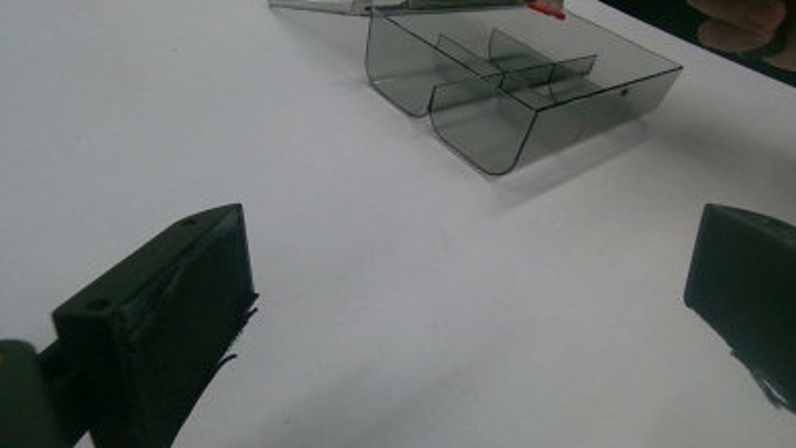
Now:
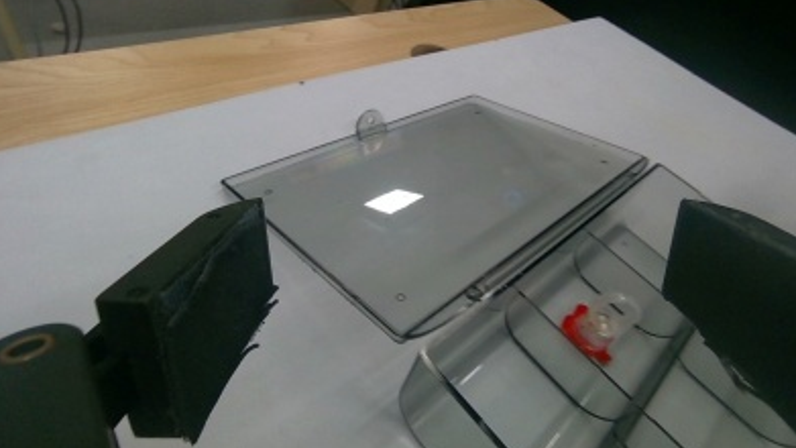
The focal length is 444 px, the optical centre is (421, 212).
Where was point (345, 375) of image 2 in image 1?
[337, 70]
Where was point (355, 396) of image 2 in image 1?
[343, 76]
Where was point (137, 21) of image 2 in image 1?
hidden
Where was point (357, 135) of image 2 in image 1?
[353, 1]
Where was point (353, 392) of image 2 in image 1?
[342, 74]
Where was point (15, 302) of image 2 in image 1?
[161, 23]
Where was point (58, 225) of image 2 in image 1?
[177, 4]
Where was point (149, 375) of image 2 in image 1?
on the gripper
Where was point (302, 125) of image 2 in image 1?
out of view
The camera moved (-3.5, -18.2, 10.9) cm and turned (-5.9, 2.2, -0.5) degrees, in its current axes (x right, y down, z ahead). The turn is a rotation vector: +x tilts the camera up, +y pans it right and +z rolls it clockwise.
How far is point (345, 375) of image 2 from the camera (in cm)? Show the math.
Same point in image 1: (337, 70)
Lens distortion: small
Corrected for the turn = (337, 70) rotated by (5.9, -2.2, 0.5) degrees = (317, 15)
Shift in y = 15 − 375 = -360 px
Pixels from centre = 15 − 212 = -197 px
Depth = (focal length × move down − pixels from centre × move ahead) / shift = (444 × (-18.2) − (-197) × 10.9) / (-360) = (-8080.8 − (-2147.3)) / (-360) = -5933.5 / (-360) = 16.5 cm
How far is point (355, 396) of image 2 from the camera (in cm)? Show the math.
Same point in image 1: (343, 76)
Lens distortion: small
Corrected for the turn = (343, 76) rotated by (5.9, -2.2, 0.5) degrees = (323, 22)
Shift in y = 22 − 396 = -374 px
Pixels from centre = 22 − 212 = -190 px
Depth = (focal length × move down − pixels from centre × move ahead) / shift = (444 × (-18.2) − (-190) × 10.9) / (-374) = (-8080.8 − (-2071)) / (-374) = -6009.8 / (-374) = 16.1 cm
